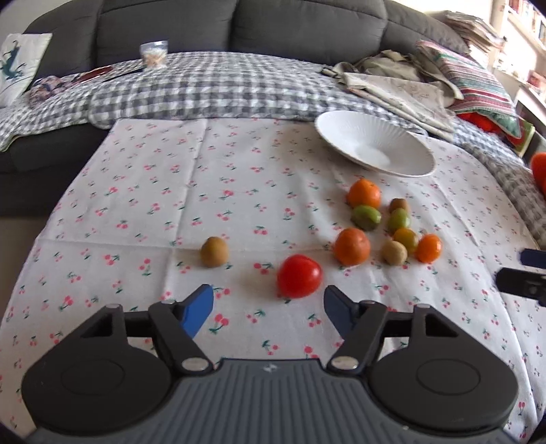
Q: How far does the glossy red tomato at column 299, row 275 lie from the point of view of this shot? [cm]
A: 20.7 cm
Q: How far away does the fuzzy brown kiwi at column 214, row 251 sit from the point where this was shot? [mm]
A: 221 mm
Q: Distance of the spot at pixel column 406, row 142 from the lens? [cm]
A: 41.7 cm
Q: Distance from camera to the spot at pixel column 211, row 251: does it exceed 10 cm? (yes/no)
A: yes
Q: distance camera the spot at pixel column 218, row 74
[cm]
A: 45.9 cm
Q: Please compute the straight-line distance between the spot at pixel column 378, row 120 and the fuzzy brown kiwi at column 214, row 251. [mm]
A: 428 mm
